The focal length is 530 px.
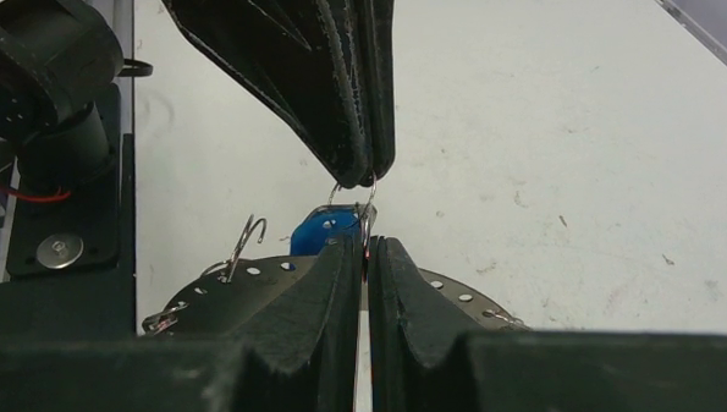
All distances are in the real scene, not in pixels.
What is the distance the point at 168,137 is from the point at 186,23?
329 millimetres

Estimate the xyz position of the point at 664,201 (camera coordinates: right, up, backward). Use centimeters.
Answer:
(28.3, 0.5, -48.9)

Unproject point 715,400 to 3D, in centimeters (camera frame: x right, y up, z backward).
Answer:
(2.2, -1.2, -3.2)

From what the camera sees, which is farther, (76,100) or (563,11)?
(563,11)

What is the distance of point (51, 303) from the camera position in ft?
1.17

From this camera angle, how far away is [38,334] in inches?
13.39

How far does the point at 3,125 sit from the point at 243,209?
170 mm

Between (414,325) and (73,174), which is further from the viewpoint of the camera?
(73,174)

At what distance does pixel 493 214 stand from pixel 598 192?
11.2 centimetres

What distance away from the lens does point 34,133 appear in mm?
343

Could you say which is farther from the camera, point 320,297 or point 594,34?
point 594,34

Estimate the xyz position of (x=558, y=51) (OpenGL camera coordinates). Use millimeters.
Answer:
(237, 187, -628)

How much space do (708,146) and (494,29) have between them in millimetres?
273

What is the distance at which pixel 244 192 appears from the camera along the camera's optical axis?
0.44 m

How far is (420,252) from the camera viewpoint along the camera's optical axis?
420mm

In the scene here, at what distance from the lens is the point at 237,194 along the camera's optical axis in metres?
0.43

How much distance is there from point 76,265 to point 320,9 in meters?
0.32

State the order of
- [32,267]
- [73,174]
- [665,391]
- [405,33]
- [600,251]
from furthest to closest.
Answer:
[405,33]
[600,251]
[73,174]
[32,267]
[665,391]

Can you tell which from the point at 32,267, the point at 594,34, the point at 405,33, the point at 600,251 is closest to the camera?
the point at 32,267

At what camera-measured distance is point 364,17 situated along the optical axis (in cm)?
13.7

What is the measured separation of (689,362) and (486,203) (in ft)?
1.43

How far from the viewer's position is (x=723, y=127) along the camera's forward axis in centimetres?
57.3

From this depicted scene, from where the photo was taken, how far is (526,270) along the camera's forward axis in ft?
1.38
